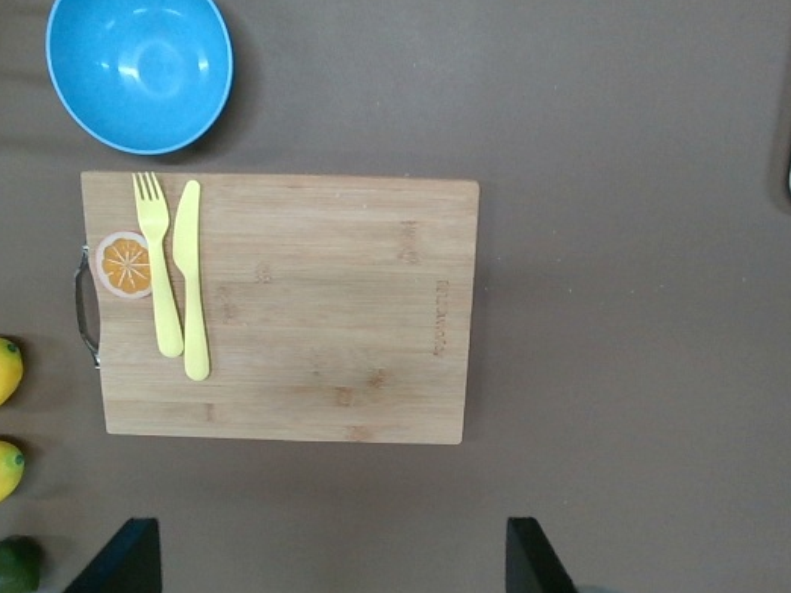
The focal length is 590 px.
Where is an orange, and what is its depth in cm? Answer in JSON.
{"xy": [121, 252], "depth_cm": 49.3}
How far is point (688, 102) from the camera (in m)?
0.476
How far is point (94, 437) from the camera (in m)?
0.553
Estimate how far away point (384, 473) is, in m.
0.561
